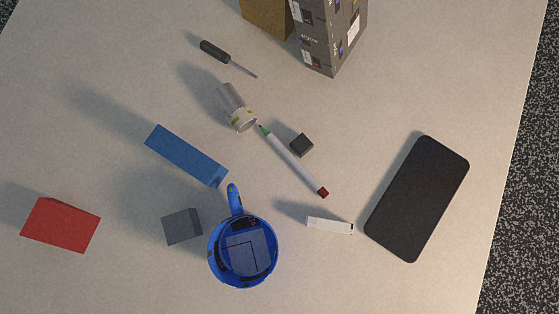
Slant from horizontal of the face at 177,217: 0°
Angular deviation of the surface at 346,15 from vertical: 14°
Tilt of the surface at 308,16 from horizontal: 90°
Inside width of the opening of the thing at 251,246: 7.5 cm
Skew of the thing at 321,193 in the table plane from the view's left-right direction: 47°
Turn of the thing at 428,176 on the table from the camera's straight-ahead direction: 38°
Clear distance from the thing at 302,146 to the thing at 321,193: 0.4 cm
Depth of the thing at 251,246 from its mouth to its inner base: 6.0 cm
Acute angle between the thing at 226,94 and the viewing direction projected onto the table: 32°
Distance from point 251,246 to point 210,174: 10.9 cm
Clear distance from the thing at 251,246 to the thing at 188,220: 2.2 cm
